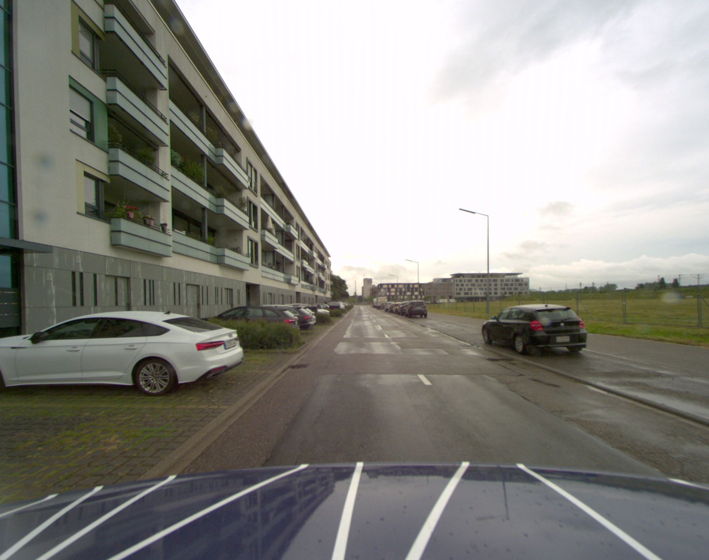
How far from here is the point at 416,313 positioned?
29.3 meters

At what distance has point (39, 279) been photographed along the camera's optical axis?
32.7 ft

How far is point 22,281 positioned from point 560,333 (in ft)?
50.6

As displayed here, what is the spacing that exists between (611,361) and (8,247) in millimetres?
16075

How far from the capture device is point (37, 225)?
33.1ft

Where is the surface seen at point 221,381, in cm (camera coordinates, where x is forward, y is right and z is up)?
(552, -238, -182)

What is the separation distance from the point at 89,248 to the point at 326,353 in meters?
9.68

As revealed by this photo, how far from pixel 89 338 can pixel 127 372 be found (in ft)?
3.26

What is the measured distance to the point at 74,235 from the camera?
11.4m

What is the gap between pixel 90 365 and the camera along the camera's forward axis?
16.6 ft

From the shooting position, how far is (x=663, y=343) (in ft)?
32.3

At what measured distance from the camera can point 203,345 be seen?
17.8 feet

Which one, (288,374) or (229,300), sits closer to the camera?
(288,374)

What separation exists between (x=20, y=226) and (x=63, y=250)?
54.9 inches

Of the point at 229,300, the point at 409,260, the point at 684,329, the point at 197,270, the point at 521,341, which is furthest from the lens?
the point at 409,260

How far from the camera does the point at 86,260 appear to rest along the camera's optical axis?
11.7m

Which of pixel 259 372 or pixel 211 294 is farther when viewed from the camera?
pixel 211 294

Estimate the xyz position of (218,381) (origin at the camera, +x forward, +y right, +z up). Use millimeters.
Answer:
(5391, -2381, -1785)

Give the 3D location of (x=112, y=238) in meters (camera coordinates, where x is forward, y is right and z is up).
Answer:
(12.76, -9.54, 1.58)

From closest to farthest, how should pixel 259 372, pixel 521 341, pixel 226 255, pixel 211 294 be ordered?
pixel 259 372, pixel 521 341, pixel 211 294, pixel 226 255

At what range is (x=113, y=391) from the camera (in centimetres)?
507

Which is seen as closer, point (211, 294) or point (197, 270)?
point (197, 270)

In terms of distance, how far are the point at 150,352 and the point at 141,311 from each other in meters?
11.2
